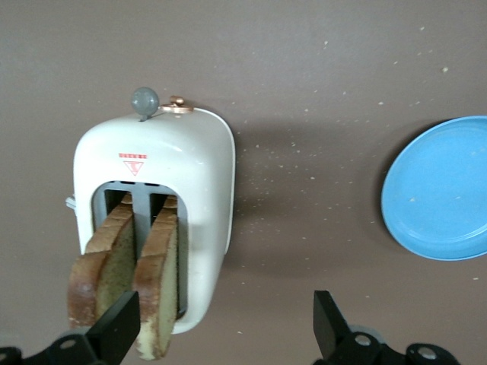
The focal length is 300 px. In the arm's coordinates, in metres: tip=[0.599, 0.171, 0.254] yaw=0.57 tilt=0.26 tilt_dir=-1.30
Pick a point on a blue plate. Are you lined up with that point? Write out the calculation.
Blue plate: at (435, 184)
Where the gripper would land: (252, 167)
Offset right in the image ≈ 0.246 m
Offset up in the image ≈ -0.021 m
Image right, in the arm's axes = (cos(yaw), sin(yaw)) = (cos(0.57), sin(0.57)) = (0.842, 0.540)
Image up, in the arm's axes = (-sin(yaw), cos(yaw)) = (-0.540, 0.842)
Move = offset right * image right + offset up * image up = 0.246 * (0.842, 0.540) + (-0.021) * (-0.540, 0.842) = (0.218, 0.115) m
Goal = tip + move = (0.599, 0.171) + (0.218, 0.115) = (0.817, 0.286) m
Distance to move = sqrt(0.218^2 + 0.115^2) = 0.246 m
Lined up (within 0.02 m)? 0.246 >= 0.02, so no
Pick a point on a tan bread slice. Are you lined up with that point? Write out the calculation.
Tan bread slice: at (156, 271)
Where the gripper would land: (252, 167)
Offset right in the image ≈ -0.056 m
Offset up in the image ≈ -0.014 m
Image right, in the arm's axes = (cos(yaw), sin(yaw)) = (cos(0.57), sin(0.57)) = (0.842, 0.540)
Image up, in the arm's axes = (-sin(yaw), cos(yaw)) = (-0.540, 0.842)
Move = offset right * image right + offset up * image up = -0.056 * (0.842, 0.540) + (-0.014) * (-0.540, 0.842) = (-0.040, -0.042) m
Goal = tip + move = (0.599, 0.171) + (-0.040, -0.042) = (0.559, 0.129) m
Distance to move = sqrt((-0.040)^2 + (-0.042)^2) = 0.058 m
Lined up (within 0.02 m)? 0.058 >= 0.02, so no
